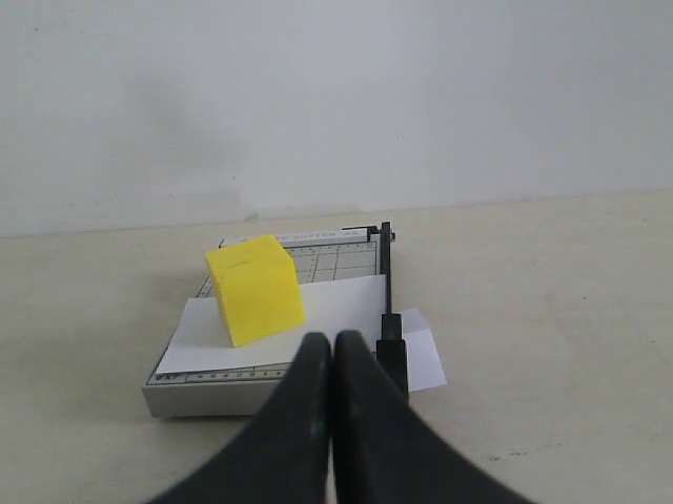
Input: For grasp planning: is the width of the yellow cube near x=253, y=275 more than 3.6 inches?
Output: no
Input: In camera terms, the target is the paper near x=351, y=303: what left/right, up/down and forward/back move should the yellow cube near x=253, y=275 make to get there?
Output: 3.0 inches right, then 1.1 inches down, then 1.9 inches forward
